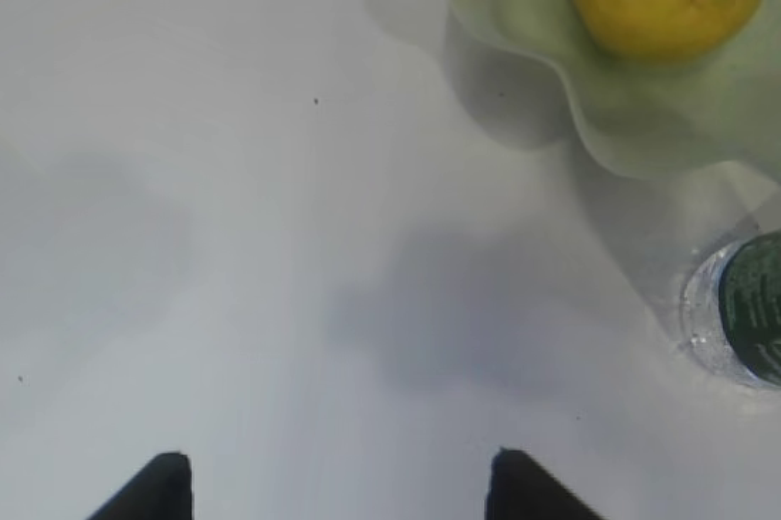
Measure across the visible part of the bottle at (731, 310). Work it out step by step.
Real size ≈ 4.7 cm
Opposite edges: (731, 245), (731, 377)
Size in pixels = 377 - 245 = 132 px
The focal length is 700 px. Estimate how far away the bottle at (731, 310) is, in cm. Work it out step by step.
Distance from the camera = focal length · real size / size in pixels = 700 · 4.7 / 132 = 24.9 cm
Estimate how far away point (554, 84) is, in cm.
27.8
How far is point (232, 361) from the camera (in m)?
0.255
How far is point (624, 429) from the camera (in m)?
0.264
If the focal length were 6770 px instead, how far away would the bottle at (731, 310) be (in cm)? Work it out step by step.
Distance from the camera = focal length · real size / size in pixels = 6770 · 4.7 / 132 = 241.1 cm
